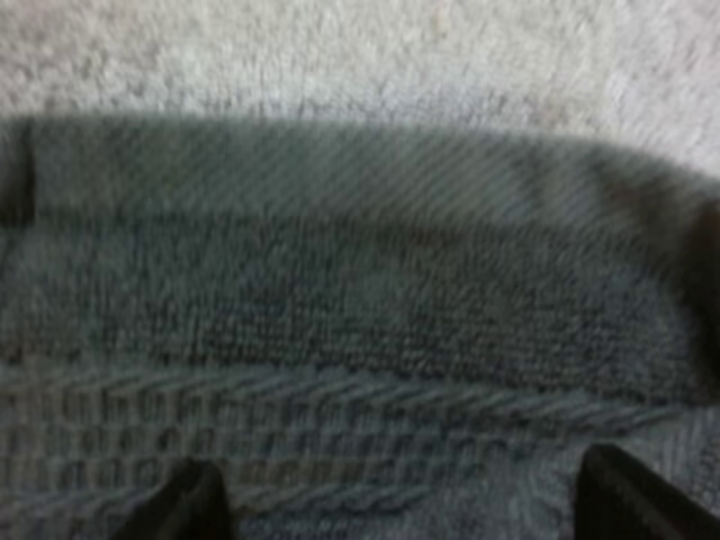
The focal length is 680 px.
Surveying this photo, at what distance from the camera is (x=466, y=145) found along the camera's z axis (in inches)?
4.98

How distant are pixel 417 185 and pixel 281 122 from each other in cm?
2.7

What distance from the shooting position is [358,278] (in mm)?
121

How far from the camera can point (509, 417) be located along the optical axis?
0.393ft

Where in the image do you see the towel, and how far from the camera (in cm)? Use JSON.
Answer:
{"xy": [360, 293], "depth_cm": 12.0}

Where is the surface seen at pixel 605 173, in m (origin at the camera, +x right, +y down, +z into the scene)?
(0.044, -0.021, 0.131)

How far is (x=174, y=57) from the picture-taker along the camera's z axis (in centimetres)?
14.6

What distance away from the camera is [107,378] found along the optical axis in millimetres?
112

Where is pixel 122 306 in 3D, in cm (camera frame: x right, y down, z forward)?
(-4.3, 0.4, 11.7)

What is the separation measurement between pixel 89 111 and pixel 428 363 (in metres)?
0.07

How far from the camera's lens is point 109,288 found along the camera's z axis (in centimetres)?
11.8

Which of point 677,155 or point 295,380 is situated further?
point 677,155

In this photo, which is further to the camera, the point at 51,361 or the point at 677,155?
the point at 677,155

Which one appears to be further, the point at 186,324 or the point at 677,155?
the point at 677,155

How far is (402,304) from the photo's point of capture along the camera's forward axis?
120 mm

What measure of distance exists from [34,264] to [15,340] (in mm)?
13

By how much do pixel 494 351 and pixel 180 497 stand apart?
0.207ft

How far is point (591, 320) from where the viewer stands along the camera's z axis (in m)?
0.13
